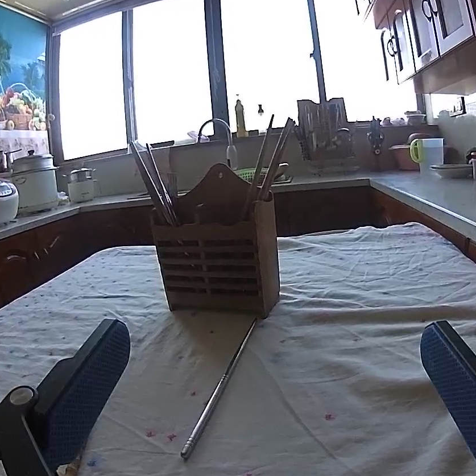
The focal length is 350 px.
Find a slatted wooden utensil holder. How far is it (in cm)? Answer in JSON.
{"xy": [213, 264], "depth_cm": 41.6}
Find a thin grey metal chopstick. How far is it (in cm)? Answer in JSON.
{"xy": [223, 382], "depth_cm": 28.1}
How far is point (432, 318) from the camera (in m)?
0.347
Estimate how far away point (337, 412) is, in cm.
23.0
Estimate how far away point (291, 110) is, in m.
2.149
